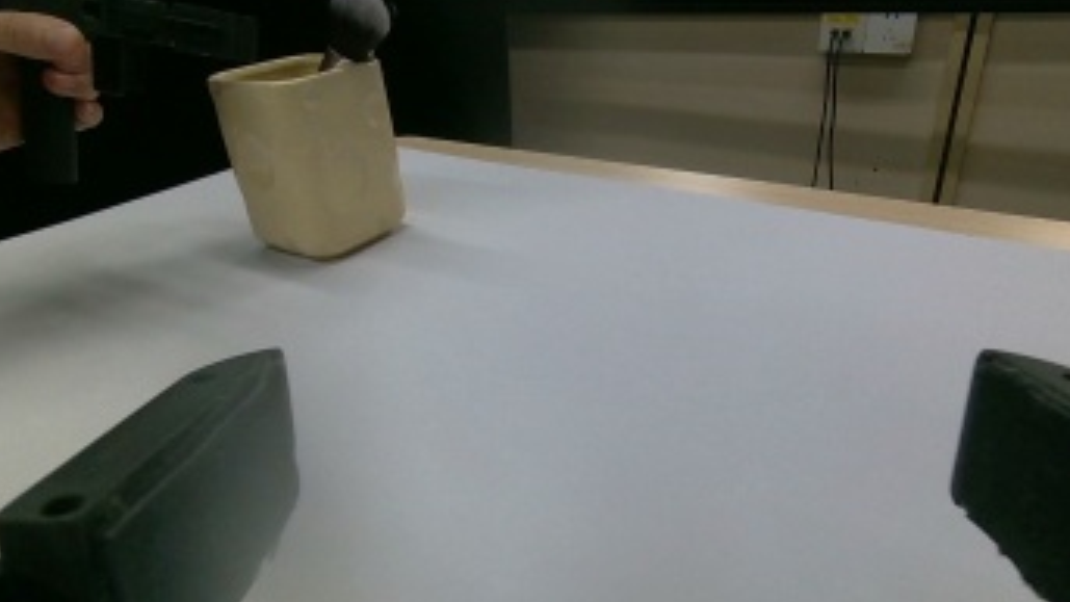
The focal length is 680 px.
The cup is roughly 0.097m across.
